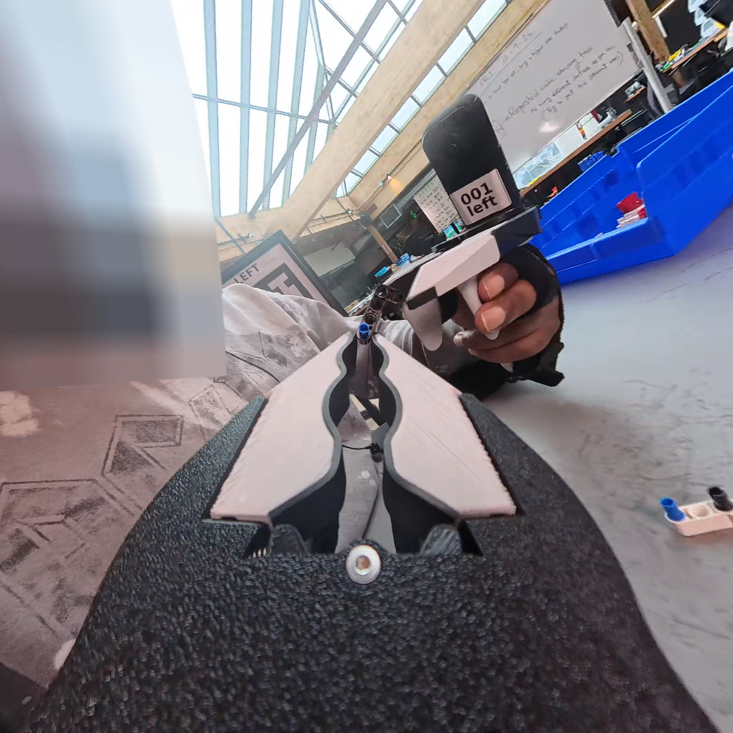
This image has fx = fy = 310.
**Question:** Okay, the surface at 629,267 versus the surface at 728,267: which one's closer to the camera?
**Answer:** The surface at 728,267.

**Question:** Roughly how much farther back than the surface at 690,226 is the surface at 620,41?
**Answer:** Around 4.3 feet.

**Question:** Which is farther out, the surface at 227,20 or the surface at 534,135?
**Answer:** The surface at 227,20.

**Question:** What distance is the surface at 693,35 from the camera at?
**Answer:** Around 12.4 feet.

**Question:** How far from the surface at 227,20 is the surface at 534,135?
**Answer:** Around 15.2 feet.

